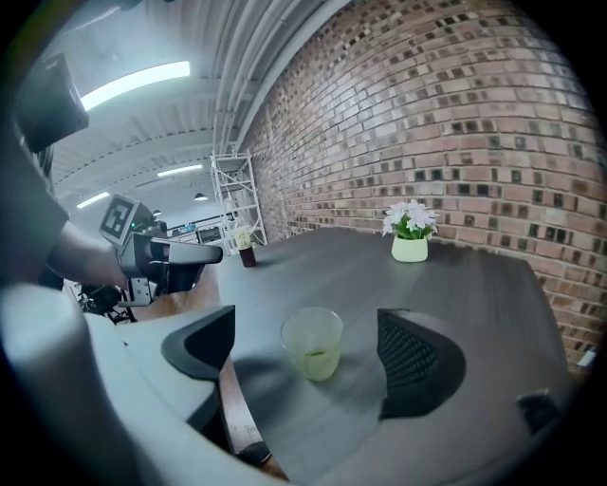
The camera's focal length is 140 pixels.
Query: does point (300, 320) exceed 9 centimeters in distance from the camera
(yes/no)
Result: Yes
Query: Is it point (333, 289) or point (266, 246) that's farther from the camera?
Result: Point (266, 246).
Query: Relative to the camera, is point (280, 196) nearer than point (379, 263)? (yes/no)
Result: No
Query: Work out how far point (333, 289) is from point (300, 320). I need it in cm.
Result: Straight line: 21.3 centimeters.
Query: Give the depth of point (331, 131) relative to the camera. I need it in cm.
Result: I'd estimate 79.7 centimeters.
